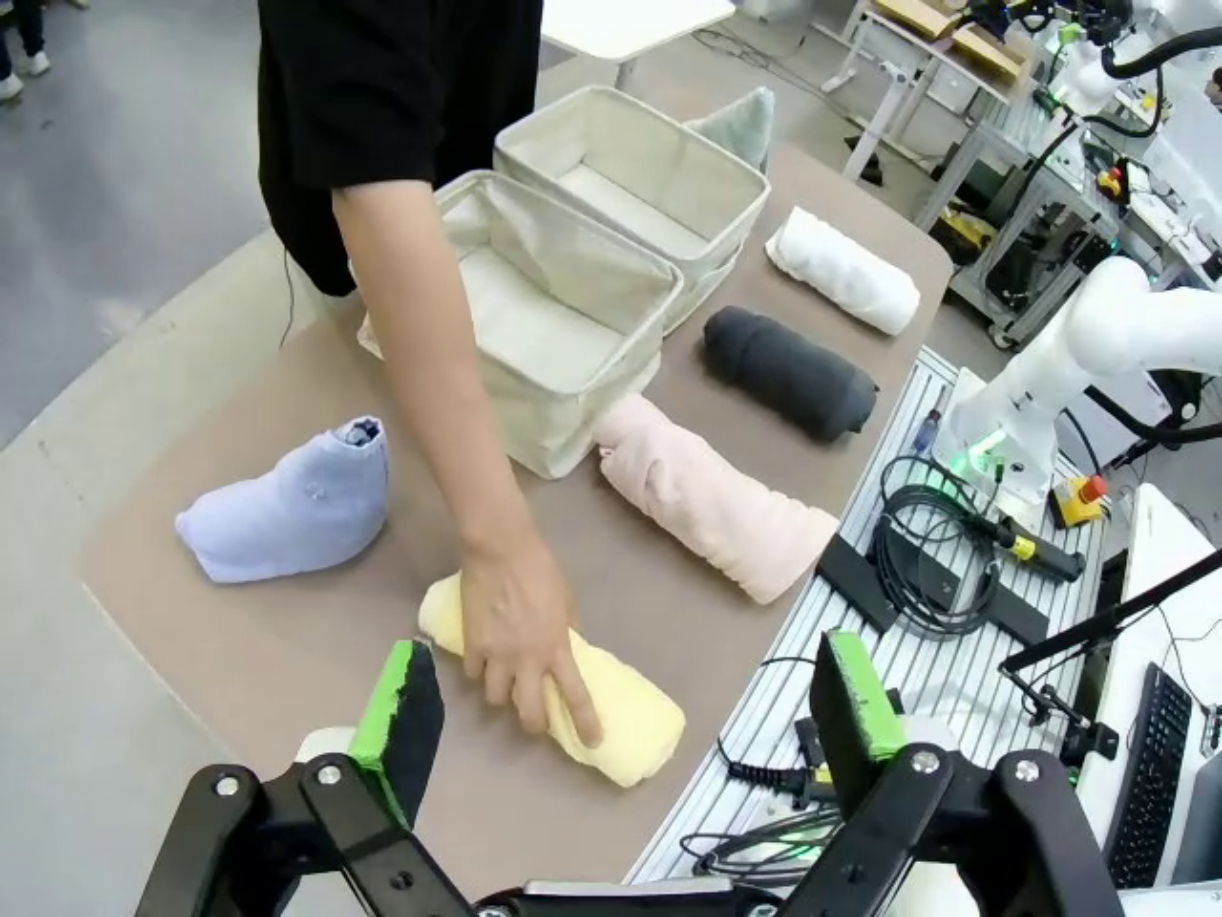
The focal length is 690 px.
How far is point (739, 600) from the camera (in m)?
0.663
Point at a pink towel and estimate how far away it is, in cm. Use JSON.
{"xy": [745, 526], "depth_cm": 61.5}
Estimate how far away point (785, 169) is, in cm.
104.5
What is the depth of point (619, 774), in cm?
52.2
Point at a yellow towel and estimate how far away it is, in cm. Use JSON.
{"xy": [642, 721], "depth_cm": 52.3}
